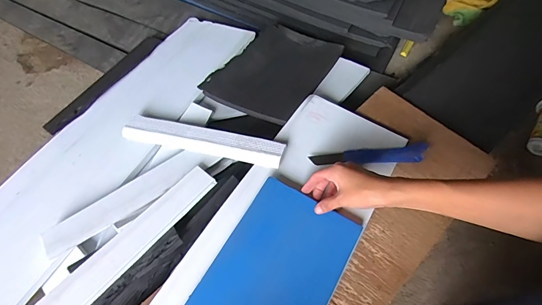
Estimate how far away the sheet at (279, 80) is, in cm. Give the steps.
Edge pixels: (198, 87), (343, 47)
Physical size across the line of sight ≈ 29.1 cm
Size in the image = √((343 - 198)² + (87 - 47)²) = 150 px
Focal length ≈ 350 px
Distance = focal length · physical size / size in the image = 350 · 29.1 / 150 = 67.9 cm
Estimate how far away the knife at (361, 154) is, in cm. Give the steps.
Edge pixels: (313, 163), (427, 150)
Physical size across the line of sight ≈ 17.8 cm
Size in the image = √((427 - 313)² + (163 - 150)²) = 115 px
Distance = focal length · physical size / size in the image = 350 · 17.8 / 115 = 54.2 cm
